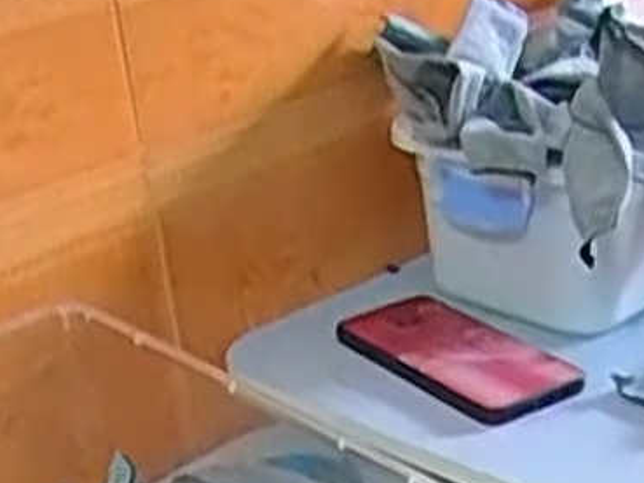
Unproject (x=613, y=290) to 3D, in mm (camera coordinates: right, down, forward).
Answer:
(188, 31, 841)

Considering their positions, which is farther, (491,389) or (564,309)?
(564,309)

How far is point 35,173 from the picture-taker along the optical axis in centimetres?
77.2

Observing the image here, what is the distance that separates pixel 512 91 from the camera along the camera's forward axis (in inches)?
34.68

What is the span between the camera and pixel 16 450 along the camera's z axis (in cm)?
80.4

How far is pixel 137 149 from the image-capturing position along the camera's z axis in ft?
2.72

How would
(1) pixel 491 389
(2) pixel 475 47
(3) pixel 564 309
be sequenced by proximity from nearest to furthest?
(1) pixel 491 389, (3) pixel 564 309, (2) pixel 475 47

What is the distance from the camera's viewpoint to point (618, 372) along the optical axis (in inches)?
30.62

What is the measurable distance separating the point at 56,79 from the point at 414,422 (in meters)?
0.28

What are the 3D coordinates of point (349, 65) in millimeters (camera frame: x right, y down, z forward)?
(21, -127, 976)

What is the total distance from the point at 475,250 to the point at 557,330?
3.04 inches

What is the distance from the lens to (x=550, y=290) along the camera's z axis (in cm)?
85.3

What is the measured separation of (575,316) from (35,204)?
341 millimetres

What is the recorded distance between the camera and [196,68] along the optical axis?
858 mm

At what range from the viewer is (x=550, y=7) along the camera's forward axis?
110.4cm

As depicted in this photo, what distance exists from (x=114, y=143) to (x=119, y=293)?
0.301 ft

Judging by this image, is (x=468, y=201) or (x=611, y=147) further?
(x=468, y=201)

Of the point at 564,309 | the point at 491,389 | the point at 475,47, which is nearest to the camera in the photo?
the point at 491,389

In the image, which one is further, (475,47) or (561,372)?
(475,47)

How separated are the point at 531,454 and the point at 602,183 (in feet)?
0.53

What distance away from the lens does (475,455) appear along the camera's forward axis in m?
0.72

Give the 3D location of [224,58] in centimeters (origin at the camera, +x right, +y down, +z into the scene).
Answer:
(-6.1, -11.6, 86.8)

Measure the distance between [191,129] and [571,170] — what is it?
0.24m
